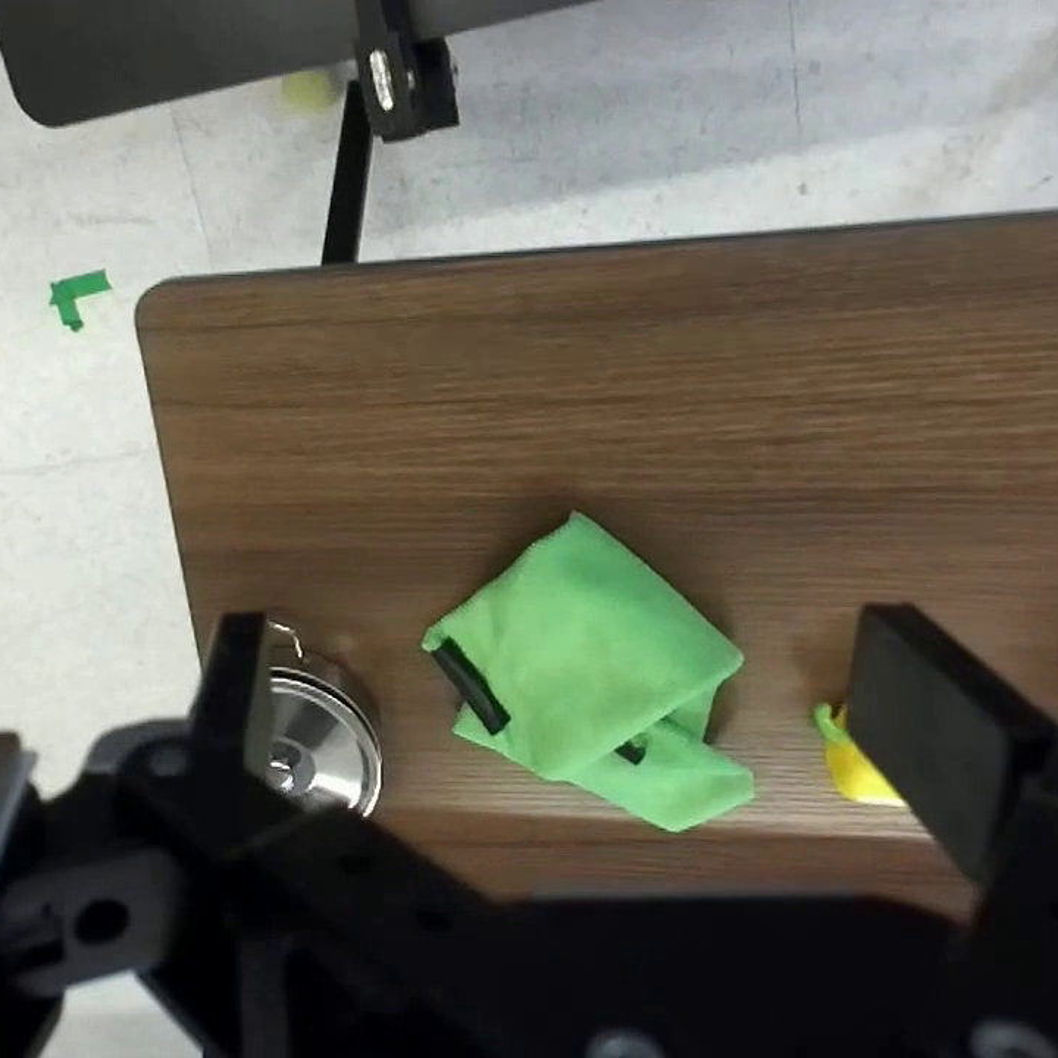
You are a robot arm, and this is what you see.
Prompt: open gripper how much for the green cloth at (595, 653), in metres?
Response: Approx. 0.102 m.

